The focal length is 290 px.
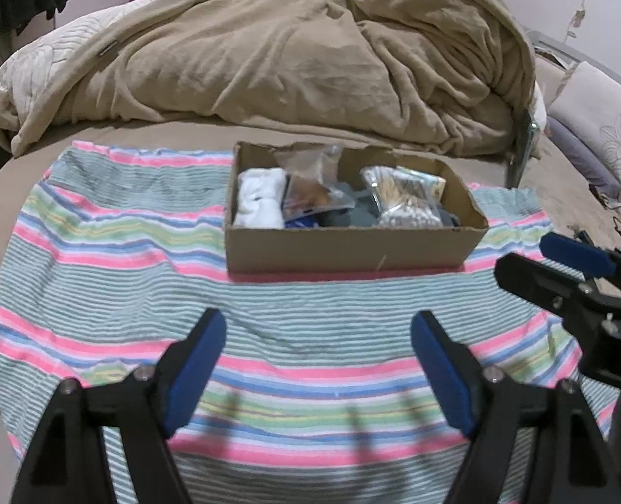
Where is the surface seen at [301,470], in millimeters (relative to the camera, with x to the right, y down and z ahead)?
(-6, 136, 145)

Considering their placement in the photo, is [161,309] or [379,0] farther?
[379,0]

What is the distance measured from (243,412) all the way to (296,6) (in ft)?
2.537

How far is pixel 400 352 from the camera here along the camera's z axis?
0.238 meters

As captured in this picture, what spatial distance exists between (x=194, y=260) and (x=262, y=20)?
0.537m

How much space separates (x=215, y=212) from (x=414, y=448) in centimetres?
29.5

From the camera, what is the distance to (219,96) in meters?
0.432

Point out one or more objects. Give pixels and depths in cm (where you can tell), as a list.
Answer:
- open cardboard box (346,247): 24.6 cm
- cotton swab pack (406,200): 26.0 cm
- heaped beige blanket (294,59): 41.7 cm
- striped towel (136,255): 25.7 cm
- white rolled cloth (259,197): 25.5 cm
- clear plastic bag (312,183)

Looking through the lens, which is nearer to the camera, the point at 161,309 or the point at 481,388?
the point at 481,388

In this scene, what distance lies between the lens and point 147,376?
7.2cm

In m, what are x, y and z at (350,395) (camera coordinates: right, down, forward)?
(0.032, 0.115, 0.214)

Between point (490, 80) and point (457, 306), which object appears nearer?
point (457, 306)

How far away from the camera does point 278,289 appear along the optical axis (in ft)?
0.845

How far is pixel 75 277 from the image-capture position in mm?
228

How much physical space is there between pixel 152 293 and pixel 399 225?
0.229 m

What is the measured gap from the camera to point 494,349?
9.65 inches

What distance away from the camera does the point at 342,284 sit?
26.9 cm

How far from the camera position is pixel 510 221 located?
0.403 m
